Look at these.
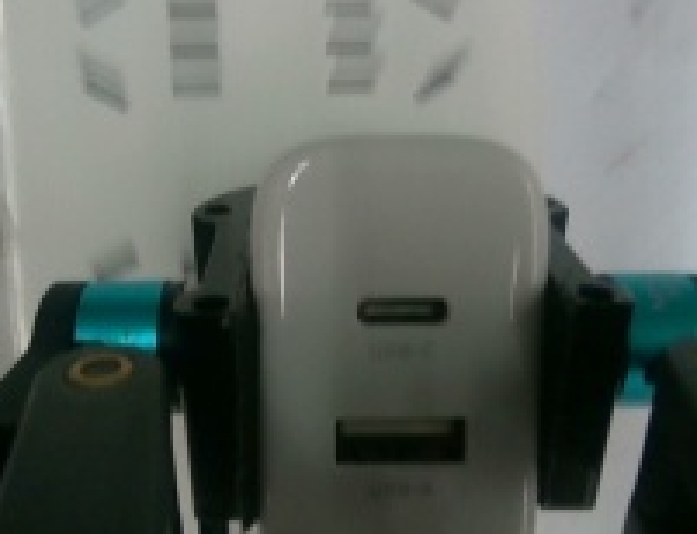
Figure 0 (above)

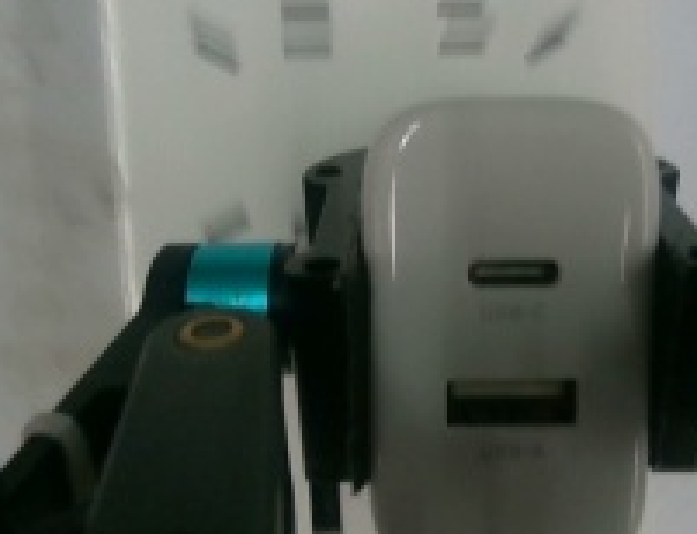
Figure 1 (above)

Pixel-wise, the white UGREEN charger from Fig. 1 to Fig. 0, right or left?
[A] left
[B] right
[A] left
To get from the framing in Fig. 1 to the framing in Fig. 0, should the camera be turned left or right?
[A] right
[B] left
[A] right
